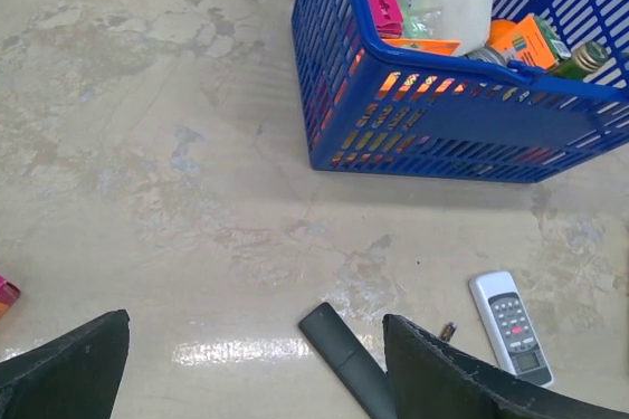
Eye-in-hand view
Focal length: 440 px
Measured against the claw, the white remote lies right.
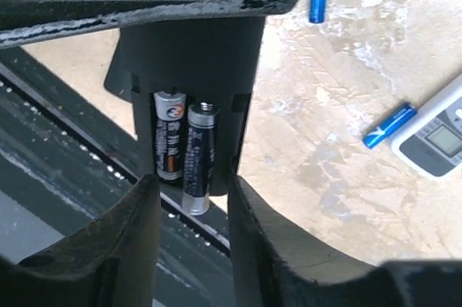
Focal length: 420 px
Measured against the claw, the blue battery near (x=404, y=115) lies right.
